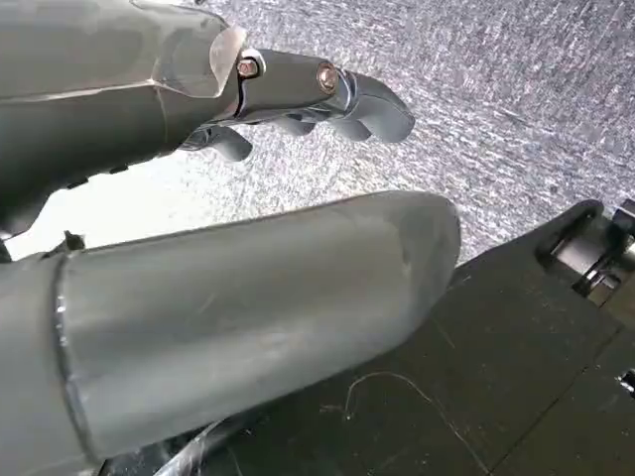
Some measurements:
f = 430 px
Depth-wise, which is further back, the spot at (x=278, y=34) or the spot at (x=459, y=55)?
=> The spot at (x=278, y=34).
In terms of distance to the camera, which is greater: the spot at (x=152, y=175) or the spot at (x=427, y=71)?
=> The spot at (x=152, y=175).
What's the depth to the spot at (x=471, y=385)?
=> 5 inches.
